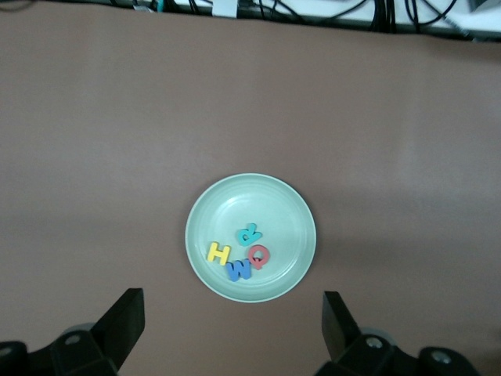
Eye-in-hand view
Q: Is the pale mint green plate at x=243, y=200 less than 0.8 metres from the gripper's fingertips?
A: Yes.
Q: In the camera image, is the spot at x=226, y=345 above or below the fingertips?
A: Below.
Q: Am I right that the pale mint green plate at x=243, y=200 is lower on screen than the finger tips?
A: No.
